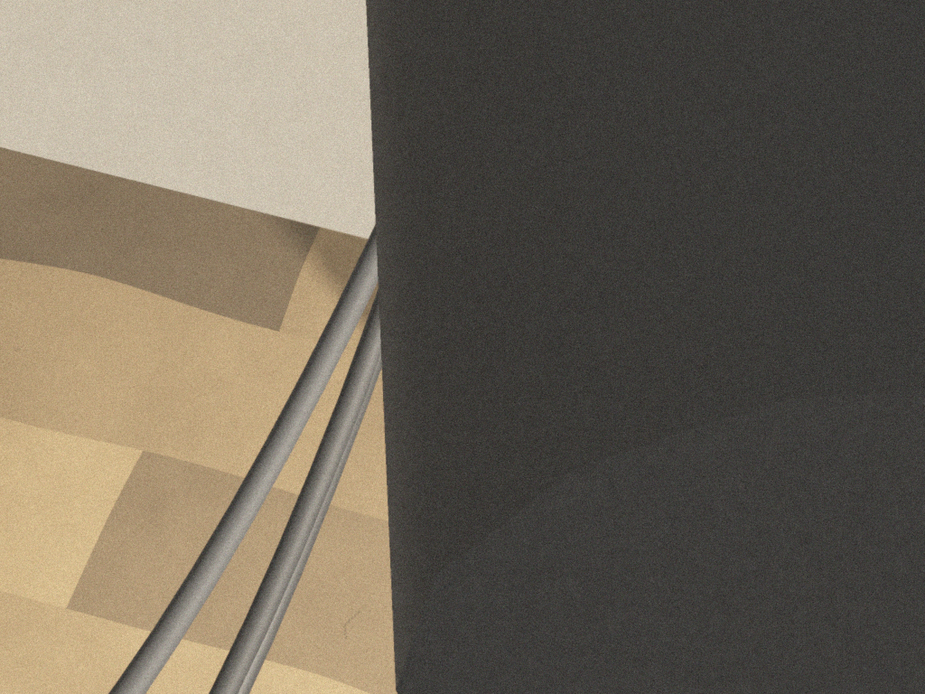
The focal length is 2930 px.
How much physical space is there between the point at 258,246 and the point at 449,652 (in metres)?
0.70

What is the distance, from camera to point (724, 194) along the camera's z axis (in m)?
0.26

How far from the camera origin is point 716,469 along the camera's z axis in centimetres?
25.3

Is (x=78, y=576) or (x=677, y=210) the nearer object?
(x=677, y=210)

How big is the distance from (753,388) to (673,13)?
45 mm

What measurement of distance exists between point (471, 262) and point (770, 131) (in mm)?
32

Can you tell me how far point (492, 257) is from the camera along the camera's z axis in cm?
27.5

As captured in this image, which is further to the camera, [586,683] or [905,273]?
[586,683]

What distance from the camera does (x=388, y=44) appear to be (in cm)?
31.5

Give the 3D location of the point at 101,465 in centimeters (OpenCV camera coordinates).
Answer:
(-11.3, 3.7, 92.0)

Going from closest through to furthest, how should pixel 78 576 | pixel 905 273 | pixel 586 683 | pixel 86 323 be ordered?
1. pixel 905 273
2. pixel 586 683
3. pixel 78 576
4. pixel 86 323

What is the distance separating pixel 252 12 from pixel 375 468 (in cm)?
121.0

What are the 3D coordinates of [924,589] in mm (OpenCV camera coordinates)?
(42, 22, 270)

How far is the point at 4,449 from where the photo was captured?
3.034ft

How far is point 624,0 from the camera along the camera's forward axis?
279mm

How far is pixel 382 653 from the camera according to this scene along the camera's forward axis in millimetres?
877

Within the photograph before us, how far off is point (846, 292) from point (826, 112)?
21 mm

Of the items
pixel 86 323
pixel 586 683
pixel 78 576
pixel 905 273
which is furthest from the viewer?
pixel 86 323

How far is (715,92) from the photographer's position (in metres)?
0.27

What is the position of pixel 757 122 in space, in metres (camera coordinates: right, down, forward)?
(0.027, -0.020, 0.264)

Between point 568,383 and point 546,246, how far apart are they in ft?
0.05

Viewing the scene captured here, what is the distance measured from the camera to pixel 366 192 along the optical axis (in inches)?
78.14
